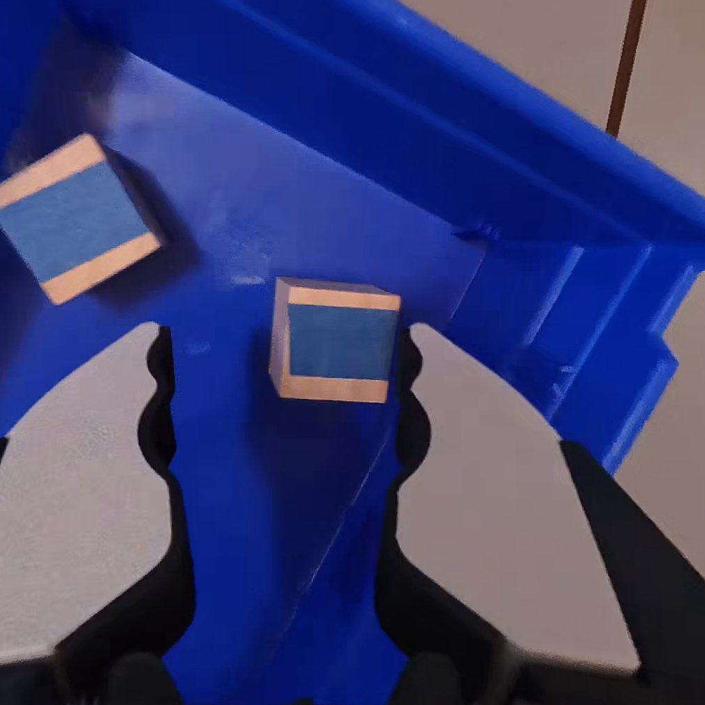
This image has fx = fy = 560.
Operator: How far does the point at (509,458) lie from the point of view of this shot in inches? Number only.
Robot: 3.6
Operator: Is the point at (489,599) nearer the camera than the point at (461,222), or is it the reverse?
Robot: point at (489,599)
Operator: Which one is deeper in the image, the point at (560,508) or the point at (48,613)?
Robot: point at (560,508)
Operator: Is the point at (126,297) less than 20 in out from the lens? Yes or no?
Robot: yes
